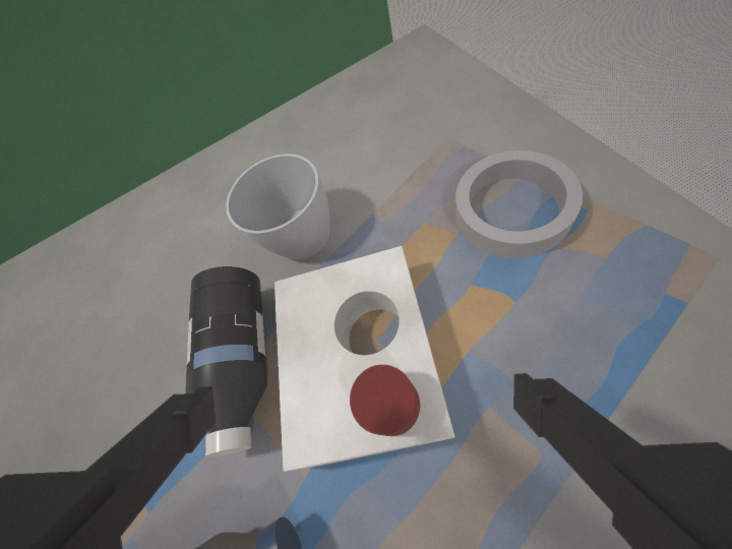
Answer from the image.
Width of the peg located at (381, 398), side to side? 3.8 cm
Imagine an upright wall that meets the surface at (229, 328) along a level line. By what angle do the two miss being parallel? 55 deg
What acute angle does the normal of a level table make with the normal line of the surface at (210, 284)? 8 deg
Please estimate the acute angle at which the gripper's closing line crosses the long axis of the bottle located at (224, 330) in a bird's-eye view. 80 deg
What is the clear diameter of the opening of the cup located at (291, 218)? 8.2 cm
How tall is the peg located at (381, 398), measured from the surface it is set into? 3.0 cm
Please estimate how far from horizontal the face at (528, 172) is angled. 90 deg
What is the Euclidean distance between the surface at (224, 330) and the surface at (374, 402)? 13.2 cm
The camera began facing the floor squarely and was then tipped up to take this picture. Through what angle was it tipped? 30 deg
